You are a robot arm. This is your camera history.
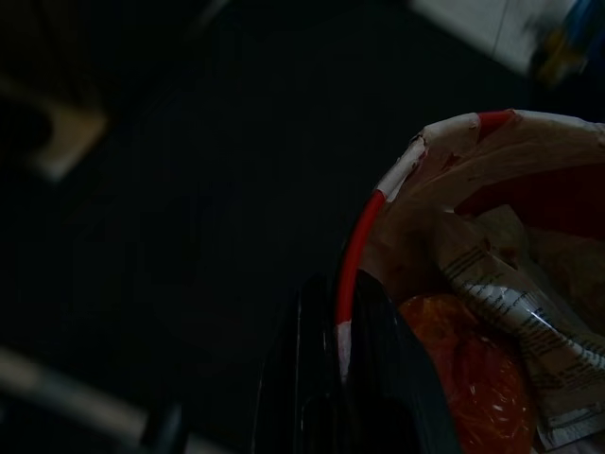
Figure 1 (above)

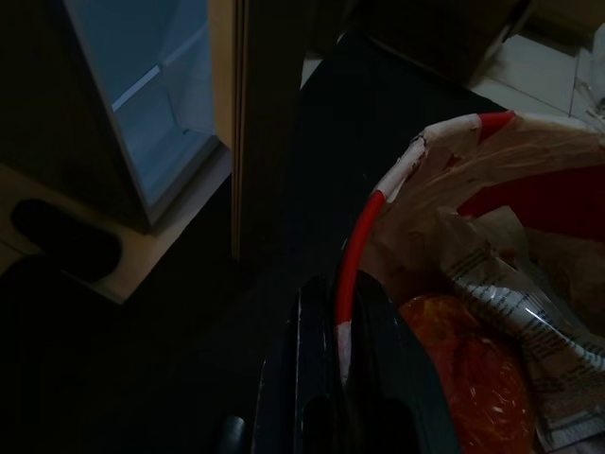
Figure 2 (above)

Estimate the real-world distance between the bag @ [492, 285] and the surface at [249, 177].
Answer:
Around 0.401 m
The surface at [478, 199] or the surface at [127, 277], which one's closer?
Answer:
The surface at [478, 199]
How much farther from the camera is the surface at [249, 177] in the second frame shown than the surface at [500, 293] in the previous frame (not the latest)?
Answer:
0.378 m
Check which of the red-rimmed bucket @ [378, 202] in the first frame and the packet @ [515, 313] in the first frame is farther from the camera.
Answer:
The packet
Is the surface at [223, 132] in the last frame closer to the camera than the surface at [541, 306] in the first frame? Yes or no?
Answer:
No
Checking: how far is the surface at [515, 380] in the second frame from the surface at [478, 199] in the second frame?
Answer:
Around 0.064 m
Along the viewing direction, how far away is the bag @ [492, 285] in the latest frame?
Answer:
Around 0.136 m
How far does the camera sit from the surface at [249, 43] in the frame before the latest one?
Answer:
Around 0.921 m
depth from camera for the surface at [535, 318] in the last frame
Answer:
Around 0.131 m
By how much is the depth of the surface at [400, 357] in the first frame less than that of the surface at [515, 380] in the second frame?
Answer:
0.061 m
